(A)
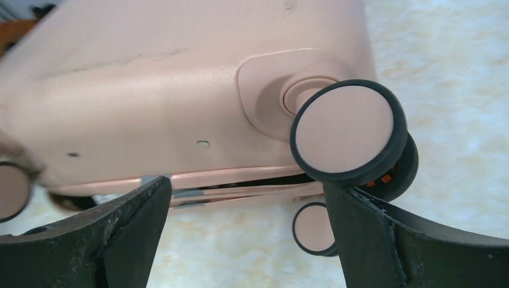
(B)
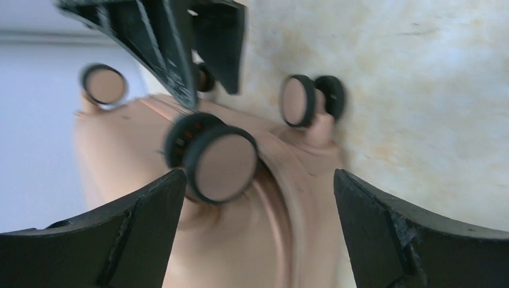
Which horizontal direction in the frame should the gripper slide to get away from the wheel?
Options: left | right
right
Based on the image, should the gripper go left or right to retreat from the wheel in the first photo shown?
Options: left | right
left
